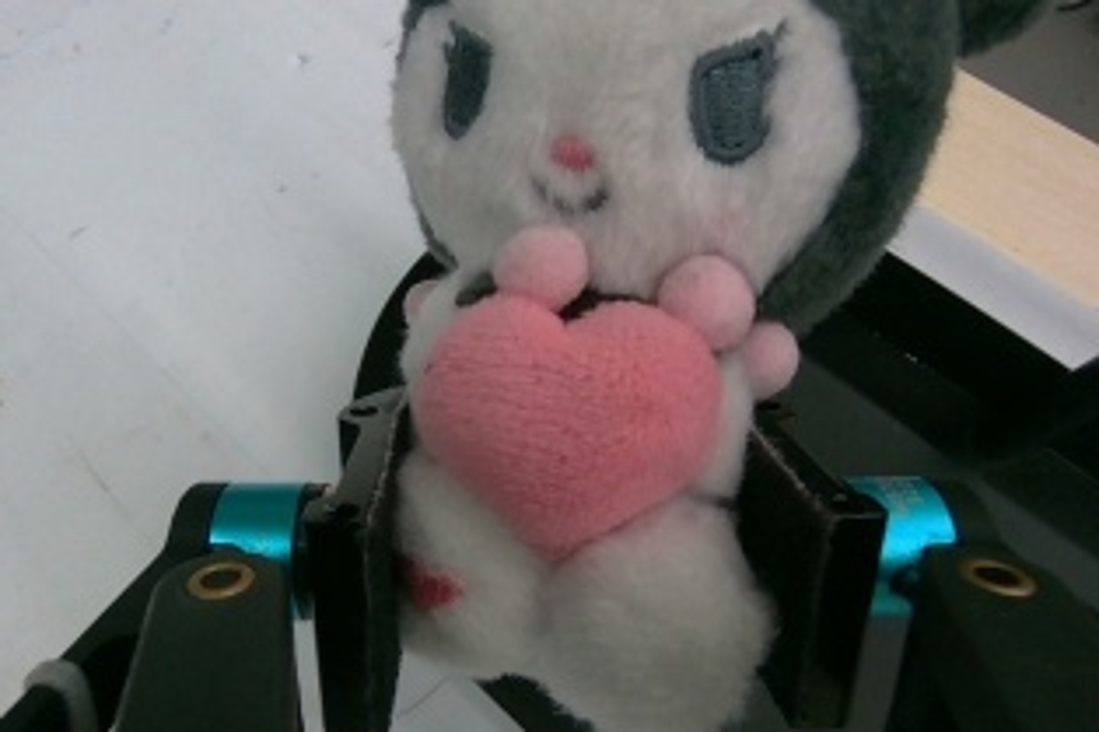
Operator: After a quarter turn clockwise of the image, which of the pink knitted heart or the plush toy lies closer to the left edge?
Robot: the pink knitted heart
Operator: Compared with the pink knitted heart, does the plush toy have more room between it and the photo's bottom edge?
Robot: yes
